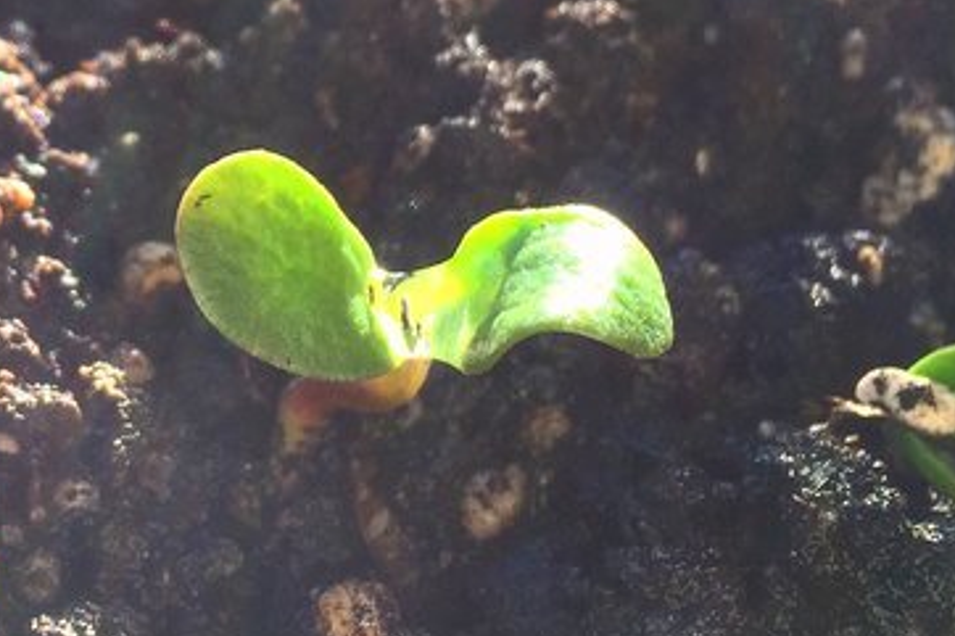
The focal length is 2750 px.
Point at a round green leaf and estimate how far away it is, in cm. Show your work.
Position in the image: (539, 288)
Endpoints: (389, 302), (660, 278)
Apparent size = √((660 - 389)² + (302 - 278)²) = 272 px
Actual size ≈ 1.4 cm
Distance from the camera = focal length × actual size / apparent size = 2750 × 1.4 / 272 = 14.2 cm
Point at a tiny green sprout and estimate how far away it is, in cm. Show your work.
Position in the image: (391, 315)
Endpoints: (180, 262), (666, 310)
Apparent size = √((666 - 180)² + (310 - 262)²) = 488 px
Actual size ≈ 2.5 cm
Distance from the camera = focal length × actual size / apparent size = 2750 × 2.5 / 488 = 14.1 cm
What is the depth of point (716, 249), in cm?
16.4
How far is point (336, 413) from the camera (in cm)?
15.4
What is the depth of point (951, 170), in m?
0.166
